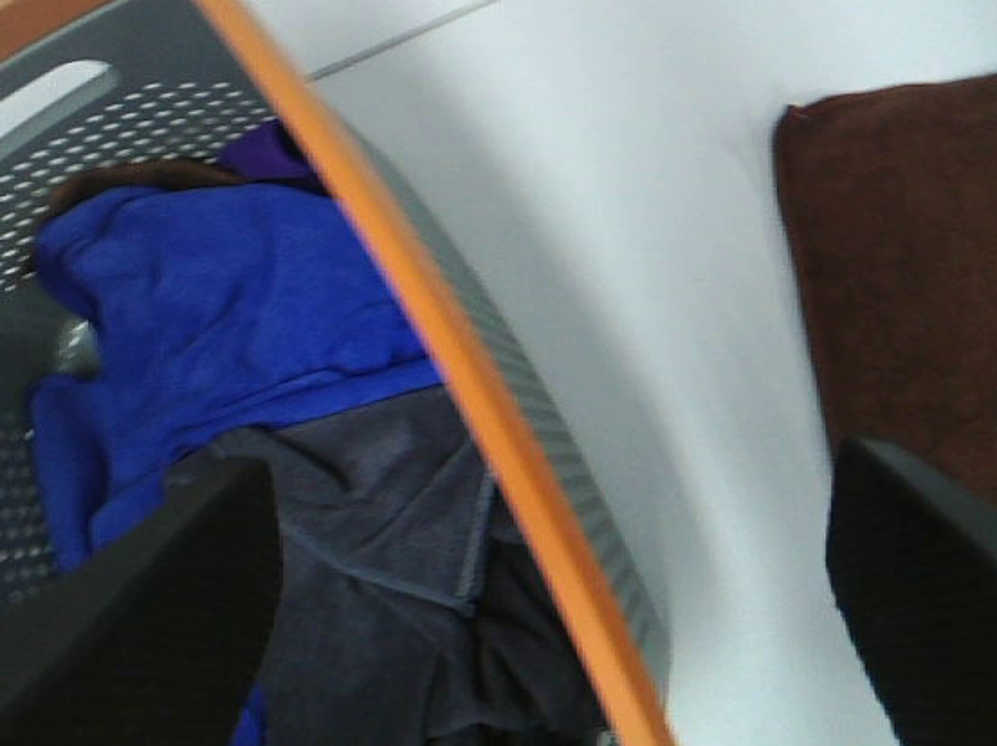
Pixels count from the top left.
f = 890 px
- Looking at the gripper, is the dark grey cloth @ (x=370, y=570) off to its left or its right?
Options: left | right
- left
- What's the distance between the gripper's fingertips and the blue cloth @ (x=208, y=300)?
Options: 36.0 centimetres | 20.6 centimetres
- 36.0 centimetres
- Fingertips to the towel @ (x=981, y=263), what's the distance?
Options: 22.2 centimetres | 36.2 centimetres
- 36.2 centimetres
